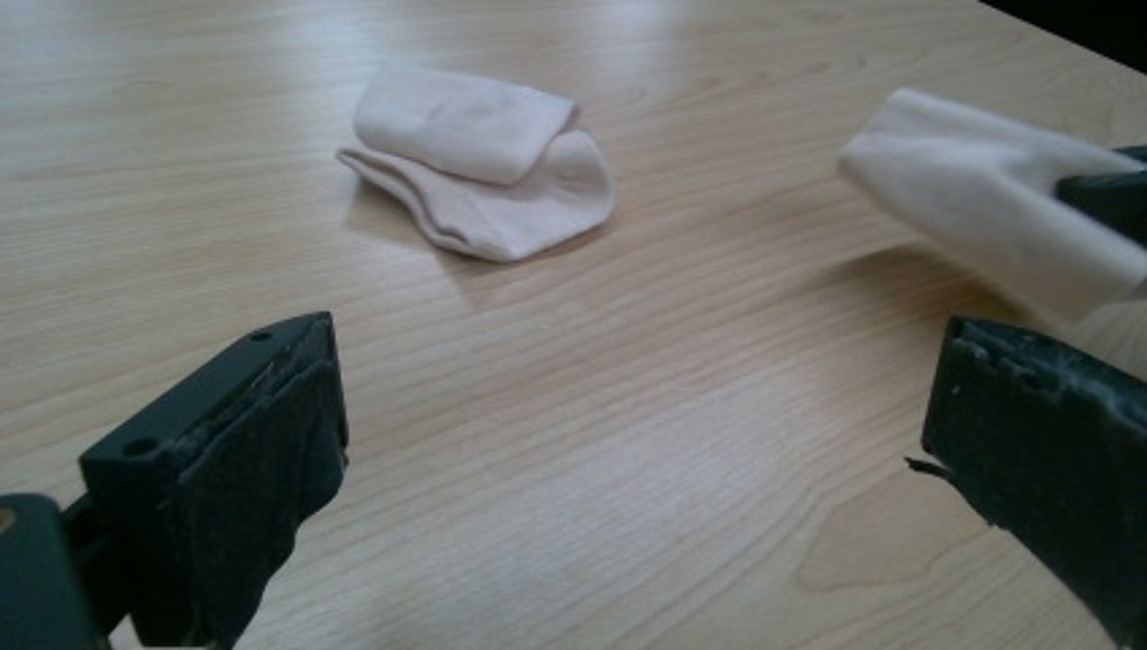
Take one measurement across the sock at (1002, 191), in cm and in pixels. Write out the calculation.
Physical size ≈ 4.4 cm
Endpoints: (976, 270), (1024, 126)
Apparent size = √((1024 − 976)² + (270 − 126)²) = 152 px
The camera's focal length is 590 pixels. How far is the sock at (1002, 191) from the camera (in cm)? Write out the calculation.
Distance from the camera = focal length × physical size ÷ apparent size = 590 × 4.4 ÷ 152 = 17.1 cm
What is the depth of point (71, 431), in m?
0.140
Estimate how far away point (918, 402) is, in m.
0.180
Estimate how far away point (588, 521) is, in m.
0.141
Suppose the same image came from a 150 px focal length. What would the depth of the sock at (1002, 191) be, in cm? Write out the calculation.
Distance from the camera = focal length × physical size ÷ apparent size = 150 × 4.4 ÷ 152 = 4.3 cm
